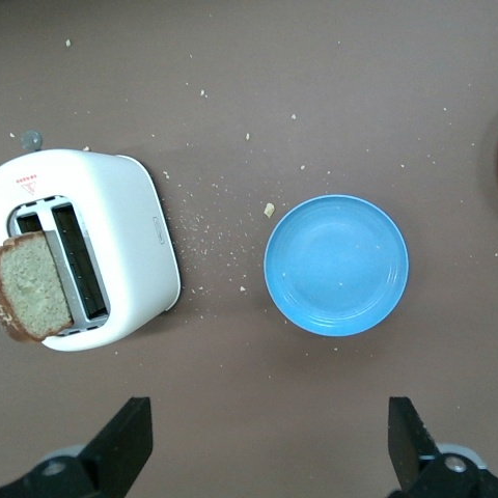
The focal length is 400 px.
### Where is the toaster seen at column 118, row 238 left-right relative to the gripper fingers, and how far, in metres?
0.186m left, approximately.

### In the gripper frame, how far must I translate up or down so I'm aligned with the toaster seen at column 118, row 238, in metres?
It's 0.055m up in the gripper's frame.

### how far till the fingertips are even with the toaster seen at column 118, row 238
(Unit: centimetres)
About 28.0cm along the axis.

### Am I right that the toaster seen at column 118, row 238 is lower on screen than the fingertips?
No.

